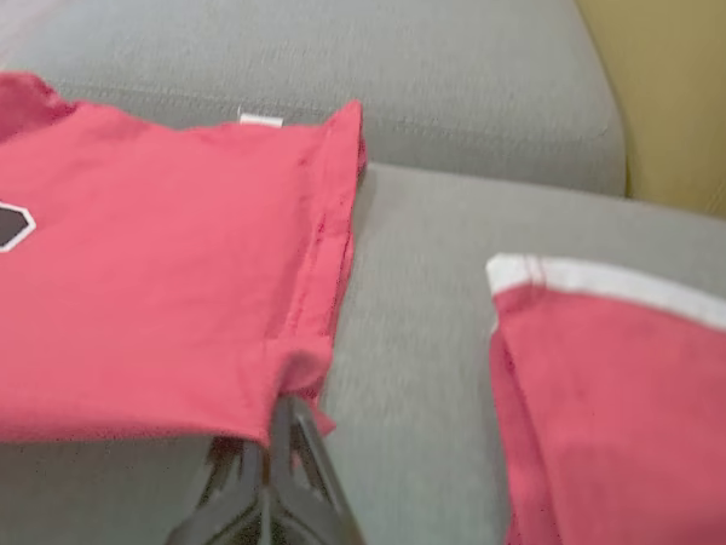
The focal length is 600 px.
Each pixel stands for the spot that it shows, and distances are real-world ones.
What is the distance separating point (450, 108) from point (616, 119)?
0.471 ft

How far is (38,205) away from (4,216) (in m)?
0.015

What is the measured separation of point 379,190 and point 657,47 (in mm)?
365

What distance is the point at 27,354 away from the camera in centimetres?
15.0

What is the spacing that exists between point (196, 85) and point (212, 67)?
22 mm

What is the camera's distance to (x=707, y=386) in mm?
180

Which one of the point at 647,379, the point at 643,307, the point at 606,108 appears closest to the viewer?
the point at 647,379

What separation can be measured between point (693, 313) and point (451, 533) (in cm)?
10.7

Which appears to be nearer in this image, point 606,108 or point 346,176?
point 346,176

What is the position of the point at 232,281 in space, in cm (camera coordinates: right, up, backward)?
(-4.4, -0.3, -20.0)

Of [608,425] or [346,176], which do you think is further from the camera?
[346,176]

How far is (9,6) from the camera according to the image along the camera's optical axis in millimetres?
1580

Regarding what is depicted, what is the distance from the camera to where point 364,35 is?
1.778 feet

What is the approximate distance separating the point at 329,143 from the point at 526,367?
164 millimetres

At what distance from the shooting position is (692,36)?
0.516 metres

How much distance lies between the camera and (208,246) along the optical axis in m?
0.217

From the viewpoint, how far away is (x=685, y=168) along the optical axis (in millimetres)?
494

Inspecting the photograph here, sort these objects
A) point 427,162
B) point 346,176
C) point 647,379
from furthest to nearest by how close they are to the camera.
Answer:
1. point 427,162
2. point 346,176
3. point 647,379

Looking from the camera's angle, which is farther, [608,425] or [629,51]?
[629,51]

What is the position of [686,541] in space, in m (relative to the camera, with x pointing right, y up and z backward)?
(0.076, -0.064, -0.145)

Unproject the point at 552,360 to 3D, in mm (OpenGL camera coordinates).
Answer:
(54, -26, -183)

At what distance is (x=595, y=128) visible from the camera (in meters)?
0.518

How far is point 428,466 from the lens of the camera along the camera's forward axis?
0.611 ft
